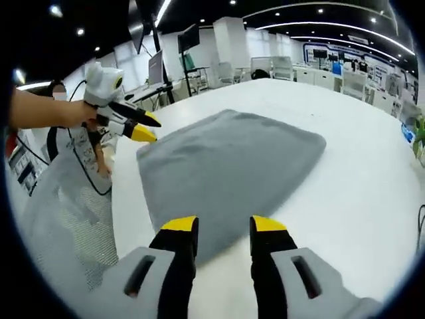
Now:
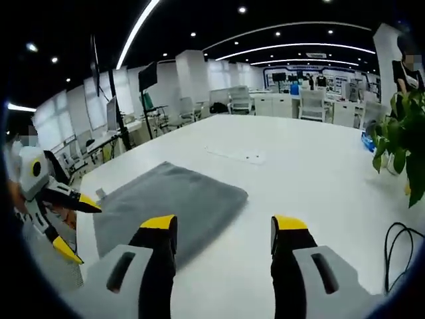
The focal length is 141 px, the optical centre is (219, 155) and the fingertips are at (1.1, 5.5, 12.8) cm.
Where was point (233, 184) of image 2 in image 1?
[312, 131]
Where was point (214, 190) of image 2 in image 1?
[293, 135]
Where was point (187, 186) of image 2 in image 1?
[261, 130]
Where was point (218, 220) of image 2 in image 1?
[305, 164]
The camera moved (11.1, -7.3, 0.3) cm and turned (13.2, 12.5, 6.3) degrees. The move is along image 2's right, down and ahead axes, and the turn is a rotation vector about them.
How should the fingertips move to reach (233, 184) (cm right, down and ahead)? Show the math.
Match in image 1: (312, 131)
Lens distortion: too large to triangulate
Depth by eye ≈ 34.5 cm
Right of the camera = (x - centre x) · depth / focal length = (233 - 219) · 34.5 / 141 = 3.4 cm
Down from the camera = (y - centre y) · depth / focal length = (184 - 155) · 34.5 / 141 = 7.1 cm
From the fingertips = (right, down, depth) - fingertips = (3.4, 7.1, 34.5) - (1.1, 5.5, 12.8) = (2.3, 1.6, 21.7) cm
Between the fingers? no
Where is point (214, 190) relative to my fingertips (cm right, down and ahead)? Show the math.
Match in image 1: (293, 135)
Lens distortion: too large to triangulate
Depth by eye ≈ 33.4 cm
Right of the camera ≈ -1.3 cm
Down from the camera ≈ 8.4 cm
From the fingertips = (right, down, depth) - fingertips = (-1.3, 8.4, 33.4) - (1.1, 5.5, 12.8) = (-2.4, 2.9, 20.6) cm
Between the fingers? no
